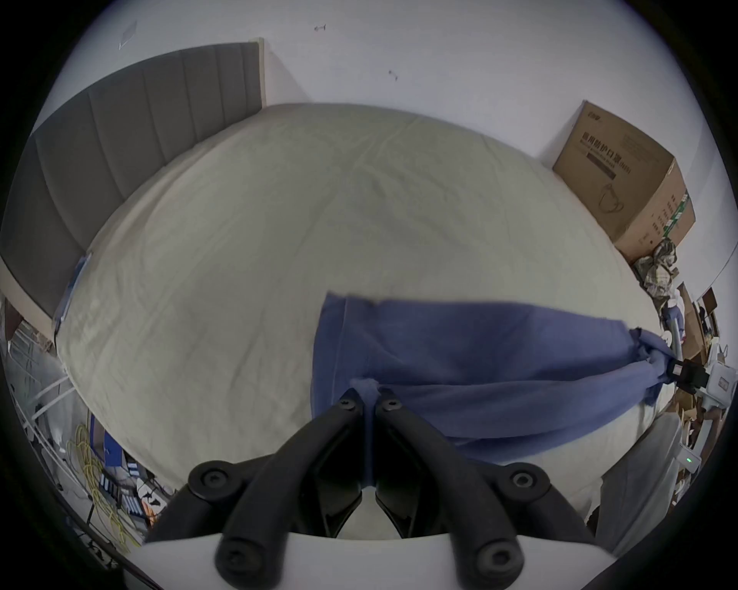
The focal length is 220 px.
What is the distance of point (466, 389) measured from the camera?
14.6cm

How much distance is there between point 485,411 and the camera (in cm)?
13.3

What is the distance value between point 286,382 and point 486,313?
0.613 feet

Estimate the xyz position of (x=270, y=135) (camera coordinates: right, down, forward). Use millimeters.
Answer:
(-243, -392, 403)

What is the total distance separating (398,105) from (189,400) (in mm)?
1137

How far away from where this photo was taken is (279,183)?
278 mm

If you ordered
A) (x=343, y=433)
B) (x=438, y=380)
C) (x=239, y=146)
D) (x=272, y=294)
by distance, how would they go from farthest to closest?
(x=239, y=146) → (x=272, y=294) → (x=438, y=380) → (x=343, y=433)

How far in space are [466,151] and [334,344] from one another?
2.046ft

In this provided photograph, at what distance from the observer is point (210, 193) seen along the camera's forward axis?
25.8 cm

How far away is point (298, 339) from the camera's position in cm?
16.3

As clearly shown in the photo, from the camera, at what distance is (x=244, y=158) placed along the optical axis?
32.7 cm

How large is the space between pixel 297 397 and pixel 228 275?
0.135 m

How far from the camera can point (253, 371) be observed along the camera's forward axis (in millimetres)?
144

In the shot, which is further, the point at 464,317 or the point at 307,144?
the point at 307,144

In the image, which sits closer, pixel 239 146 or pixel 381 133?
pixel 239 146

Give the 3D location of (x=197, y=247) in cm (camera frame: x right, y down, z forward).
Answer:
(-20.1, -5.6, 19.9)

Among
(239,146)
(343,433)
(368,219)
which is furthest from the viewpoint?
(239,146)

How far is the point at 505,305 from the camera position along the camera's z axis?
0.662 feet

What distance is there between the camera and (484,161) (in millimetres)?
465

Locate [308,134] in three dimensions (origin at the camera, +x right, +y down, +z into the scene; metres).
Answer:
(-0.144, -0.382, 0.411)

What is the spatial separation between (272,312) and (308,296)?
0.034 m

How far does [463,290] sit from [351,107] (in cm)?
90.9
